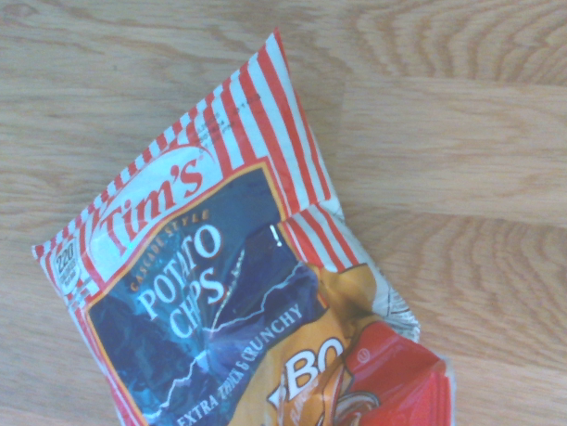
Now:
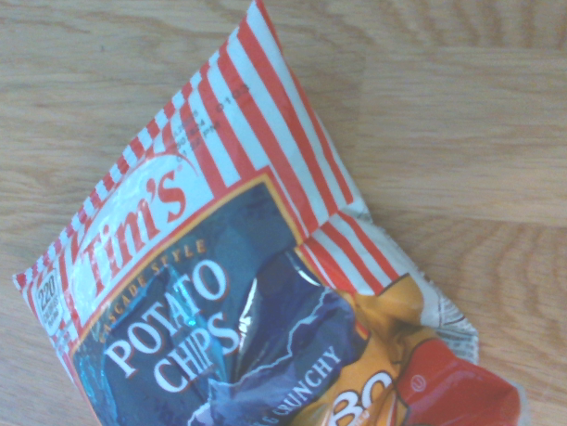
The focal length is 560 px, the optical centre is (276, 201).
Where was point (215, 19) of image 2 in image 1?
[218, 48]
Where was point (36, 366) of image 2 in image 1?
[40, 352]
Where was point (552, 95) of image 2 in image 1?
[490, 116]
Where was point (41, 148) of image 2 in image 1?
[52, 153]
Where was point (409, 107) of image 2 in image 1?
[379, 123]
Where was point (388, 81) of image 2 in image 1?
[363, 102]
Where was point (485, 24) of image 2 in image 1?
[438, 61]
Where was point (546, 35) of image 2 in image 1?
[484, 71]
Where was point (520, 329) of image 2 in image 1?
[468, 301]
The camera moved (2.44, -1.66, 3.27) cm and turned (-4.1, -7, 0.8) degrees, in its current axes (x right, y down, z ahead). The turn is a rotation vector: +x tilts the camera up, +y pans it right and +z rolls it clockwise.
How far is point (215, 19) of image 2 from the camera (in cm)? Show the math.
Same point in image 1: (218, 48)
Lens distortion: small
With the camera's turn undone = (218, 48) rotated by (4.1, 7, -0.8) degrees = (284, 5)
Disparity in x = 284 - 215 = 69 px
Pixels from centre = 284 - 276 = 8 px
Depth = (focal length · move right - pixels from centre · move ahead) / disparity = (560 · 2.44 - 8 · 3.27) / 69 = (1366.4 - 26.16) / 69 = 1340.24 / 69 = 19.4 cm
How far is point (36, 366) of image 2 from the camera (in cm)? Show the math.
Same point in image 1: (40, 352)
Lens distortion: small
With the camera's turn undone = (40, 352) rotated by (4.1, 7, -0.8) degrees = (122, 307)
Disparity in x = 122 - 36 = 86 px
Pixels from centre = 122 - 276 = -154 px
Depth = (focal length · move right - pixels from centre · move ahead) / disparity = (560 · 2.44 - (-154) · 3.27) / 86 = (1366.4 - (-503.58)) / 86 = 1869.98 / 86 = 21.7 cm
